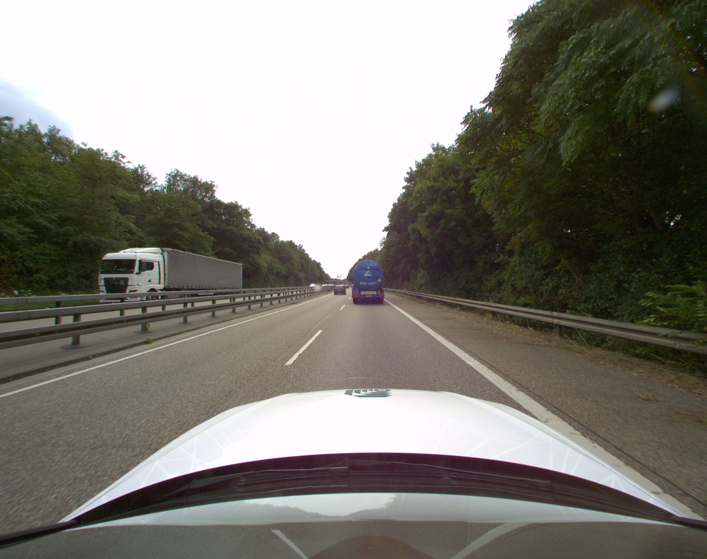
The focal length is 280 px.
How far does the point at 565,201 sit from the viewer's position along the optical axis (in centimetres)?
947

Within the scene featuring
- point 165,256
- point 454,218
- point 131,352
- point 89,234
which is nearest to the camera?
point 131,352

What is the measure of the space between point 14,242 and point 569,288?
108 ft

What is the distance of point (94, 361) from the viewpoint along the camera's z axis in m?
6.12

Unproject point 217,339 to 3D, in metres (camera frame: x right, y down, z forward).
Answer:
(-3.86, 1.71, 8.11)

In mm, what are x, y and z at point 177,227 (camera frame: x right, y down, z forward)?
(-23470, -6829, 38523)

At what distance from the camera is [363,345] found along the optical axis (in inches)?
278

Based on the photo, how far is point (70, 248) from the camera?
77.2 feet

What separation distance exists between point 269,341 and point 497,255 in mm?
15912

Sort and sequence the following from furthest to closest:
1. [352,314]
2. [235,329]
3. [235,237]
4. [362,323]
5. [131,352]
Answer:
[235,237]
[352,314]
[362,323]
[235,329]
[131,352]

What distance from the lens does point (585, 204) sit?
9455mm

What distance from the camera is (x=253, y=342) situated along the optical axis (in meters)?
7.60

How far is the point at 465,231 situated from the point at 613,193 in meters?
11.7

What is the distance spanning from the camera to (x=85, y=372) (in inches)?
210

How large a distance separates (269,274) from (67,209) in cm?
4935

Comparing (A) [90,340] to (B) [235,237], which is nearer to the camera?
(A) [90,340]

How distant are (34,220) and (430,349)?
100 feet

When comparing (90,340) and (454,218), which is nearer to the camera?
(90,340)

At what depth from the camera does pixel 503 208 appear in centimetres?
1058

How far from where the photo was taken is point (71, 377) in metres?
4.95

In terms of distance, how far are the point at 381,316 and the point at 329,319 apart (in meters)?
2.67

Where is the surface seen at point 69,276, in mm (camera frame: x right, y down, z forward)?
(-22701, -196, 23384)

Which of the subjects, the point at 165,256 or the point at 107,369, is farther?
the point at 165,256
